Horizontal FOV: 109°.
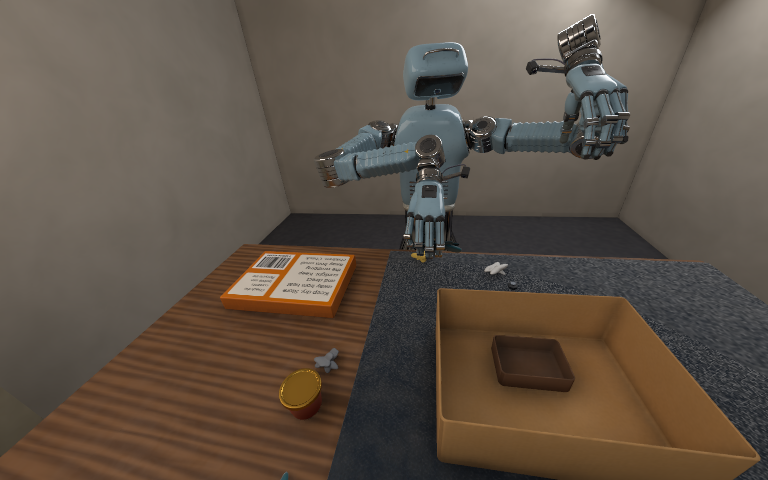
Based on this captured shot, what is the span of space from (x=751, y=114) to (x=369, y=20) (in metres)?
2.490

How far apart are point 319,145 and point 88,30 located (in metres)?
1.638

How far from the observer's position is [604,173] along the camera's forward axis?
2455 millimetres

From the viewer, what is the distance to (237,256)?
3.693 ft

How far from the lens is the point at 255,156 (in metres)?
2.582

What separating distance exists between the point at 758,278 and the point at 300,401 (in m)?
2.377

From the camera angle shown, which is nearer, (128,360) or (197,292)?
(128,360)

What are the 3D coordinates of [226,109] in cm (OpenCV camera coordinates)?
(-126.9, -105.1, 221.1)

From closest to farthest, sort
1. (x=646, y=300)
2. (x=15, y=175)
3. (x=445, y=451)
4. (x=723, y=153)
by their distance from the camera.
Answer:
(x=445, y=451) → (x=646, y=300) → (x=15, y=175) → (x=723, y=153)

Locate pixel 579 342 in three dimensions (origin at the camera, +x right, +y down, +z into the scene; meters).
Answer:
(0.471, 0.247, 0.662)

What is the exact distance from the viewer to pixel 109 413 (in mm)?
601

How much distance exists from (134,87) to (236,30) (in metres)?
1.183

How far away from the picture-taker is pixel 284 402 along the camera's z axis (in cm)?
53.2

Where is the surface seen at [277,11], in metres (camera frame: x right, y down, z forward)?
(-0.873, -1.874, 2.251)

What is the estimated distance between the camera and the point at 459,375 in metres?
0.611

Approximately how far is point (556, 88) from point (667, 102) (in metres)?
0.810

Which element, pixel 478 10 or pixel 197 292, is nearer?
pixel 197 292

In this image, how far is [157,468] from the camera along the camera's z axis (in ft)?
1.661

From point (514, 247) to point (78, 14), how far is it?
2.961 m

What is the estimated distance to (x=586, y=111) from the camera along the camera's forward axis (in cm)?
49.8

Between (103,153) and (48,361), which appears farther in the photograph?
(103,153)

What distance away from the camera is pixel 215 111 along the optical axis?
6.899 ft

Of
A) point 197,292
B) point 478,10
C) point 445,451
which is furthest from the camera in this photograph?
point 478,10
